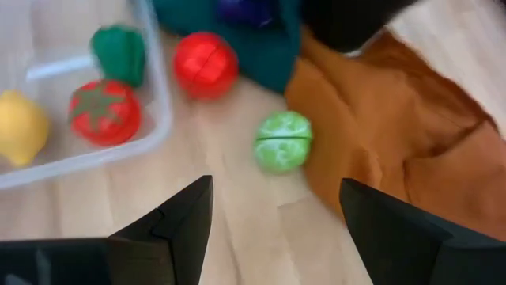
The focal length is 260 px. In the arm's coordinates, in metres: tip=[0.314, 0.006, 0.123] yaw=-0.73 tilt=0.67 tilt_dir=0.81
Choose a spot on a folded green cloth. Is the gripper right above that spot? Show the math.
Folded green cloth: at (261, 47)
Spot straight below the gripper: (260, 208)
Offset right in the picture ≈ 0.000 m
Offset up in the picture ≈ 0.138 m
Picture right, in the arm's axes = (cos(yaw), sin(yaw)) = (cos(-0.73), sin(-0.73)) = (0.745, -0.667)
Picture up, in the arm's axes = (-sin(yaw), cos(yaw)) = (0.667, 0.745)
Move = offset right × picture right + offset up × picture up = 0.000 × (0.745, -0.667) + 0.138 × (0.667, 0.745) = (0.092, 0.103) m
Goal = tip + move = (0.314, 0.006) + (0.092, 0.103) = (0.406, 0.109) m
Length of the move = √(0.092² + 0.103²) = 0.138 m
Lined up (within 0.02 m)? 0.138 ≥ 0.02, so no
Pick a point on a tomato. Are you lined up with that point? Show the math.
Tomato: at (105, 112)
Spot straight below the gripper: (260, 208)
Offset right in the picture ≈ -0.121 m
Offset up in the picture ≈ 0.068 m
Picture right, in the arm's axes = (cos(yaw), sin(yaw)) = (cos(-0.73), sin(-0.73)) = (0.745, -0.667)
Picture up, in the arm's axes = (-sin(yaw), cos(yaw)) = (0.667, 0.745)
Move = offset right × picture right + offset up × picture up = -0.121 × (0.745, -0.667) + 0.068 × (0.667, 0.745) = (-0.045, 0.131) m
Goal = tip + move = (0.314, 0.006) + (-0.045, 0.131) = (0.269, 0.137) m
Length of the move = √((-0.045)² + 0.131²) = 0.139 m
Lined up (within 0.02 m)? 0.139 ≥ 0.02, so no
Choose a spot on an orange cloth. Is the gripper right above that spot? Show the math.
Orange cloth: at (379, 127)
Spot straight below the gripper: (260, 208)
Offset right in the picture ≈ 0.109 m
Offset up in the picture ≈ 0.070 m
Picture right, in the arm's axes = (cos(yaw), sin(yaw)) = (cos(-0.73), sin(-0.73)) = (0.745, -0.667)
Picture up, in the arm's axes = (-sin(yaw), cos(yaw)) = (0.667, 0.745)
Move = offset right × picture right + offset up × picture up = 0.109 × (0.745, -0.667) + 0.070 × (0.667, 0.745) = (0.128, -0.021) m
Goal = tip + move = (0.314, 0.006) + (0.128, -0.021) = (0.442, -0.015) m
Length of the move = √(0.128² + (-0.021)²) = 0.130 m
Lined up (within 0.02 m)? 0.130 ≥ 0.02, so no
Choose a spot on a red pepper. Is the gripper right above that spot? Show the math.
Red pepper: at (206, 63)
Spot straight below the gripper: (260, 208)
Offset right in the picture ≈ -0.046 m
Offset up in the picture ≈ 0.109 m
Picture right, in the arm's axes = (cos(yaw), sin(yaw)) = (cos(-0.73), sin(-0.73)) = (0.745, -0.667)
Picture up, in the arm's axes = (-sin(yaw), cos(yaw)) = (0.667, 0.745)
Move = offset right × picture right + offset up × picture up = -0.046 × (0.745, -0.667) + 0.109 × (0.667, 0.745) = (0.038, 0.112) m
Goal = tip + move = (0.314, 0.006) + (0.038, 0.112) = (0.352, 0.118) m
Length of the move = √(0.038² + 0.112²) = 0.118 m
Lined up (within 0.02 m)? 0.118 ≥ 0.02, so no
